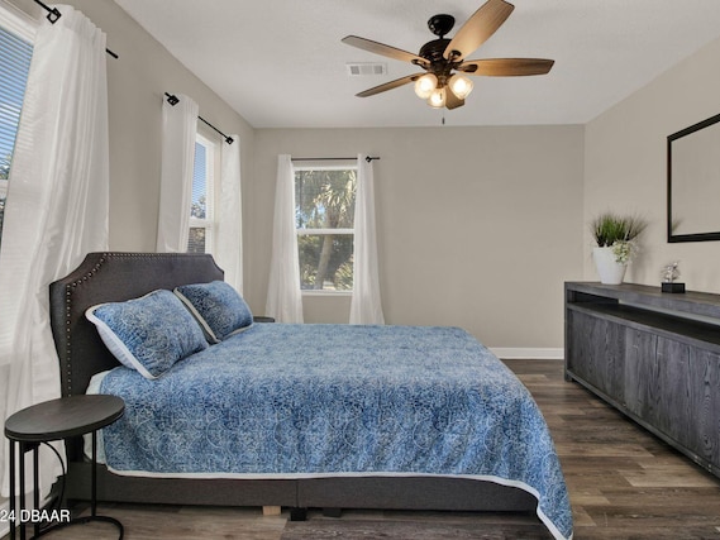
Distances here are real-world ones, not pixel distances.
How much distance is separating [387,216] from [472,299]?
131cm

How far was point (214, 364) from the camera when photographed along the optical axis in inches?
81.7

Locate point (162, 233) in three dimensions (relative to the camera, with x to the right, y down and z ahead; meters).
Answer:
(-1.34, -0.25, 2.90)

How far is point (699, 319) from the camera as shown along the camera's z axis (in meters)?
2.81

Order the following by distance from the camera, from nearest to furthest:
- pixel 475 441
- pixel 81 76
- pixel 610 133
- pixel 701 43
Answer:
pixel 475 441, pixel 81 76, pixel 701 43, pixel 610 133

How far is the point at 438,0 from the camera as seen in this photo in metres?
2.30

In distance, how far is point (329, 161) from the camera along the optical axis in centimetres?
465

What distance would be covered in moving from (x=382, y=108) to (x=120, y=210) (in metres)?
2.48

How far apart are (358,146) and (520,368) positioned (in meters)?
2.93

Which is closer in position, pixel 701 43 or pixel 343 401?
pixel 343 401

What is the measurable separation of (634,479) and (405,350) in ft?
4.48

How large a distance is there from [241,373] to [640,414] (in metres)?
2.58

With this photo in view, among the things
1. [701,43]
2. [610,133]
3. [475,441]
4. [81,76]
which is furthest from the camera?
[610,133]

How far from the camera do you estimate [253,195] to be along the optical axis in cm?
474

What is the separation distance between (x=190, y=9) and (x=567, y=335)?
12.6 feet

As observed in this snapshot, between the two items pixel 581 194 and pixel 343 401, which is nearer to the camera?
pixel 343 401

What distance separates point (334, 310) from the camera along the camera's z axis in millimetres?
4740

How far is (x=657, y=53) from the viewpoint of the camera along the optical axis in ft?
9.42

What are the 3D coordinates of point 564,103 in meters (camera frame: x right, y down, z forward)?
(1.91, -1.56, 3.82)

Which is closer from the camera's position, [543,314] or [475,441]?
[475,441]

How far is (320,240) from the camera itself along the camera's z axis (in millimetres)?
4785

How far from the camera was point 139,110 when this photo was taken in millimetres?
2724

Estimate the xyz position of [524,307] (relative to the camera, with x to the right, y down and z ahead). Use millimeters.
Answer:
(1818, 419, 4535)
